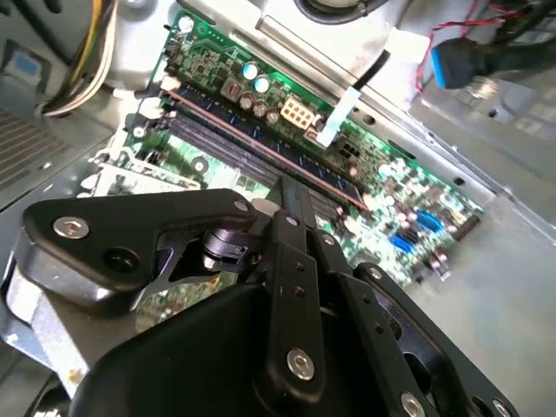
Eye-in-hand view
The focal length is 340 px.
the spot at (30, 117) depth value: 8in
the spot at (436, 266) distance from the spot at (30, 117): 11in
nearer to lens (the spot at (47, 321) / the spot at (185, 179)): the spot at (47, 321)
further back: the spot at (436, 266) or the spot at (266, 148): the spot at (436, 266)
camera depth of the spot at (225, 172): 9in
